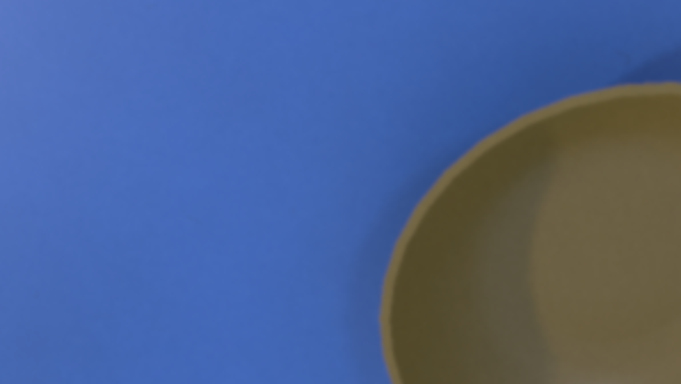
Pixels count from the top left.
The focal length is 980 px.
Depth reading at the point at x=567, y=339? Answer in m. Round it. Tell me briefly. The camera depth at the point at x=567, y=339 is 0.33 meters.
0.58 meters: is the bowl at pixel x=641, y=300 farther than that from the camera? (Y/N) N
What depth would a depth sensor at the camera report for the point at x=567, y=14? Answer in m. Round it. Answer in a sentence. The estimated depth of the point at x=567, y=14 from the camera is 0.29 meters.
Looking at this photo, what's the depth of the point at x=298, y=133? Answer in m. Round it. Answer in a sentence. The point at x=298, y=133 appears at a camera distance of 0.31 meters.
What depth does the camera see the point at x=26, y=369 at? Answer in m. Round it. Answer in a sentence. Along the camera's viewing axis, the point at x=26, y=369 is 0.36 meters out.
